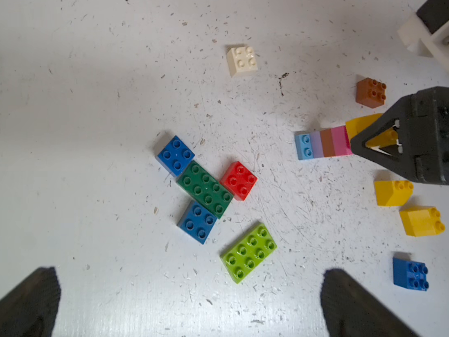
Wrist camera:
the dark green long brick near x=201, y=185 left or right of hand: right
fingertips to the red square near x=239, y=180 (m): 0.231
jaw tip to the blue square near x=176, y=156 distance (m): 0.213
approach-axis distance from fingertips to the dark green long brick near x=201, y=185 (m): 0.191
